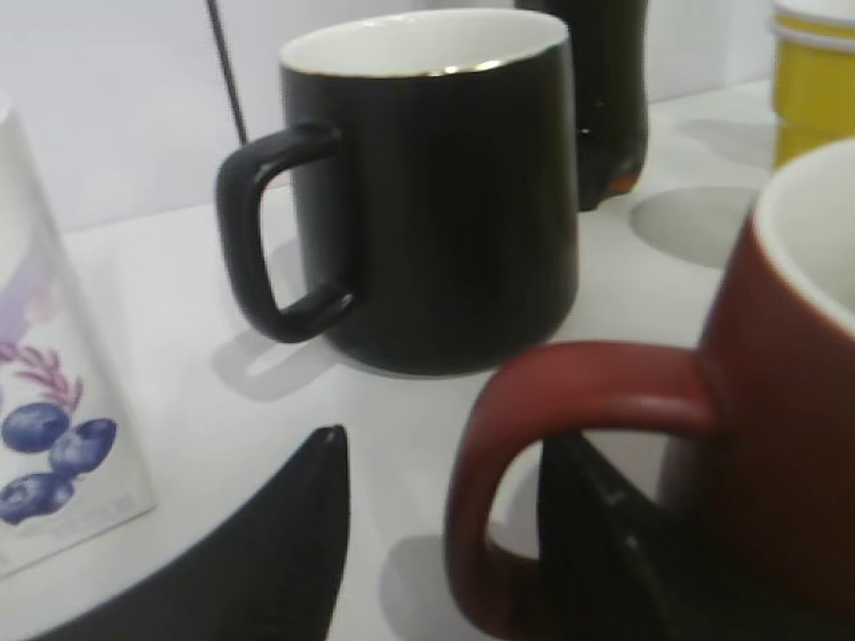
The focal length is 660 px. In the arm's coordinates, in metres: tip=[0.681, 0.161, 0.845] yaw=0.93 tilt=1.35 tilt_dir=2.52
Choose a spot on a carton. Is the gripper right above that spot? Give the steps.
Carton: pixel (52, 399)
Spot straight below the gripper: (451, 585)
Offset right in the picture ≈ -0.077 m
Offset up in the picture ≈ 0.018 m
Picture right, in the arm's axes = (cos(yaw), sin(yaw)) = (cos(0.93), sin(0.93)) = (0.598, 0.802)
Picture up, in the arm's axes = (-sin(yaw), cos(yaw)) = (-0.802, 0.598)
Move = offset right * picture right + offset up * picture up = -0.077 * (0.598, 0.802) + 0.018 * (-0.802, 0.598) = (-0.060, -0.051) m
Goal = tip + move = (0.681, 0.161) + (-0.060, -0.051) = (0.621, 0.110) m
Distance to move = sqrt((-0.060)^2 + (-0.051)^2) = 0.079 m
Lined up (within 0.02 m)? 0.079 >= 0.02, so no
